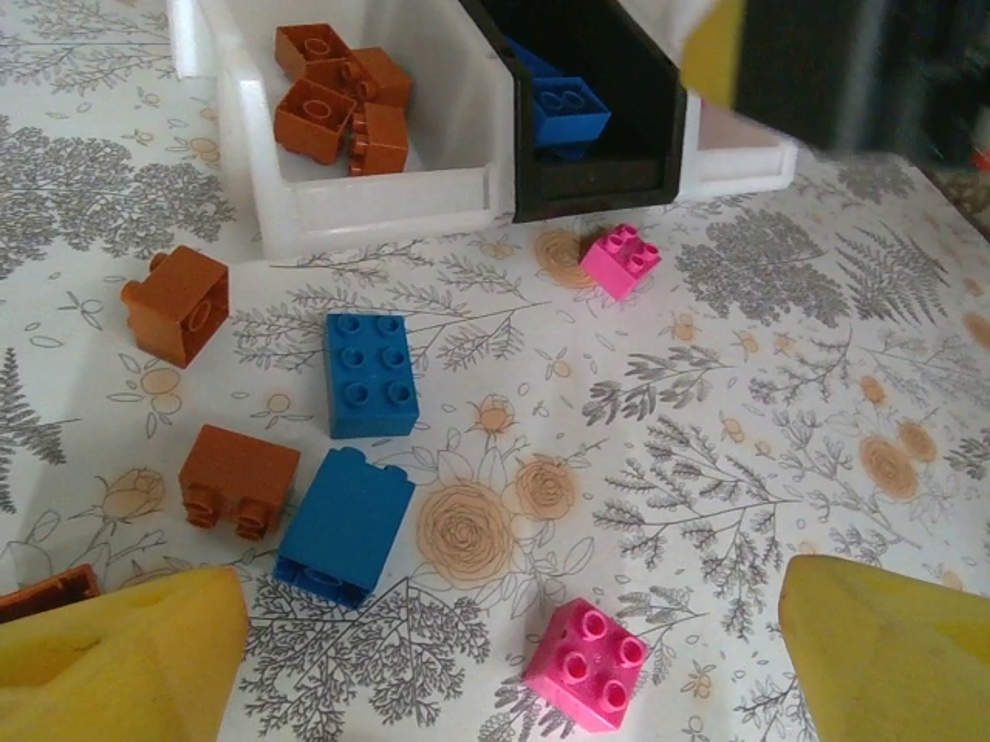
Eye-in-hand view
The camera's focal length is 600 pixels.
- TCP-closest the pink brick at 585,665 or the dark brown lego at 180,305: the pink brick
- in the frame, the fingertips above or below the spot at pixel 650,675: above
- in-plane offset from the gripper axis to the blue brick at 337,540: left: 5.2 cm and down: 5.7 cm
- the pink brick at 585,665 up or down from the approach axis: down
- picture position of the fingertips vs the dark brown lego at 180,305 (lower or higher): lower
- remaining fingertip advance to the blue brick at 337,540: 7.5 cm
